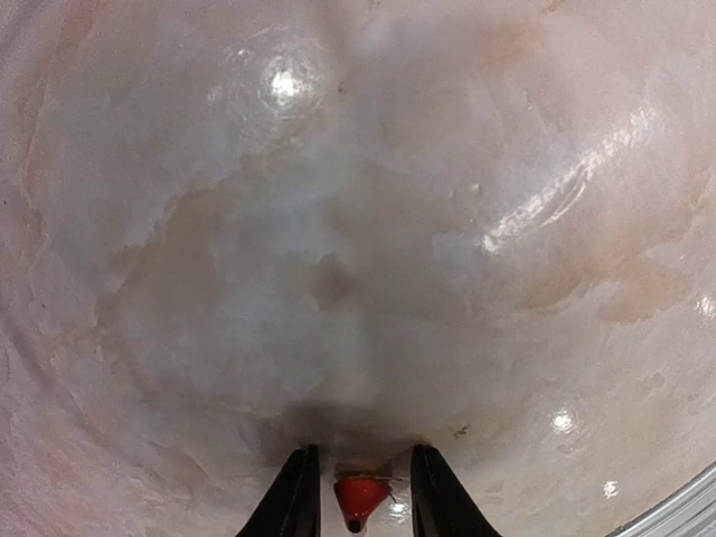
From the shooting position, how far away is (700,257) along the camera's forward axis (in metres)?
0.070

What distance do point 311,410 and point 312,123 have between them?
0.204 ft

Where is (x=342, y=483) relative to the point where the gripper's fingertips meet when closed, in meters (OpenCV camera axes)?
(-0.006, 0.007, 0.002)

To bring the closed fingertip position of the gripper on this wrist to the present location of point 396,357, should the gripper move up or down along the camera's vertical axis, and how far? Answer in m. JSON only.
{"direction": "up", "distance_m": 0.032}

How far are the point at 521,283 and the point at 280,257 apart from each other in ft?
0.155

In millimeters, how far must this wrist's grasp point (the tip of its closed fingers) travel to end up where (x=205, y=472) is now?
48

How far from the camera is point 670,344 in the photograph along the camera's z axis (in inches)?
3.10

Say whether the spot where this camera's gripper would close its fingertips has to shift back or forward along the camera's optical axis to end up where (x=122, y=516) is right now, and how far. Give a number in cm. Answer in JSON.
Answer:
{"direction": "forward", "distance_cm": 2.5}

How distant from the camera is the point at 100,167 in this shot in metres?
0.068

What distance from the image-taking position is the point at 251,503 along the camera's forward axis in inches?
4.13

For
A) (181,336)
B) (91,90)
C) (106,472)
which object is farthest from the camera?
(106,472)

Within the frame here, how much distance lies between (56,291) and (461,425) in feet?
0.349

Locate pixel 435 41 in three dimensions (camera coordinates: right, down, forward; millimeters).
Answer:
(13, -38, 58)

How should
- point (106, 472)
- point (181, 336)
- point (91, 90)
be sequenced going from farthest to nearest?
1. point (106, 472)
2. point (181, 336)
3. point (91, 90)

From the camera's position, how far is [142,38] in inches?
2.28

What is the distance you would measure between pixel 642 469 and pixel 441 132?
0.417ft

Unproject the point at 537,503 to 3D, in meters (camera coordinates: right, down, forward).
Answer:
(0.057, 0.075, 0.102)

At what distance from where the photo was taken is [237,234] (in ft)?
0.237

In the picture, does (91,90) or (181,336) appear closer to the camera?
(91,90)

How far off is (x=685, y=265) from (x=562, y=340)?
0.120ft

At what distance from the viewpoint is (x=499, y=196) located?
68 mm

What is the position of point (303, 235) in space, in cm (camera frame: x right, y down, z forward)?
(-1.0, -0.6, 7.2)

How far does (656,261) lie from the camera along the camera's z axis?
71 mm

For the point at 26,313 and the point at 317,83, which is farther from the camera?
the point at 26,313

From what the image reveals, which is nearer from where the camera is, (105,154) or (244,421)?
(105,154)

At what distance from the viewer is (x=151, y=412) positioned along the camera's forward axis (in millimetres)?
92

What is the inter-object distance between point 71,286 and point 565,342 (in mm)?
117
